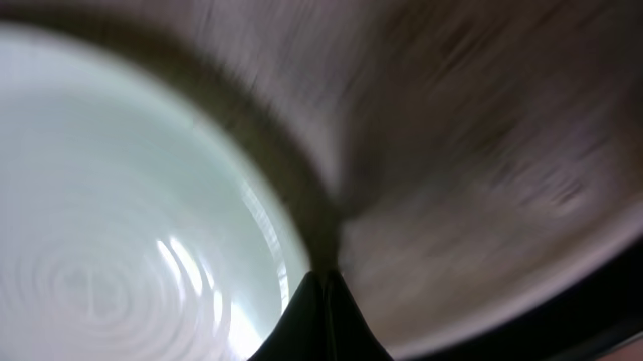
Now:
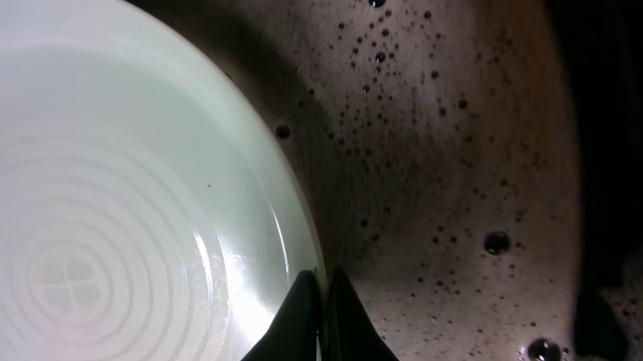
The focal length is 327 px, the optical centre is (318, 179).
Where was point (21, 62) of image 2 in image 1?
out of view
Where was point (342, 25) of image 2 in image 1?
moved
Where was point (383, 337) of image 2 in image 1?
on the gripper
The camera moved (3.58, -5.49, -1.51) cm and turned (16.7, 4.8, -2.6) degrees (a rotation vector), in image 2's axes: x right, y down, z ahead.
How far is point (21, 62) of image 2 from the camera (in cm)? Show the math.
Same point in image 1: out of view, so can't triangulate
Depth ≈ 10.2 cm
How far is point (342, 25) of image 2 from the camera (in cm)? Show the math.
Same point in image 1: it moved, so can't triangulate
Depth ≈ 9.2 cm
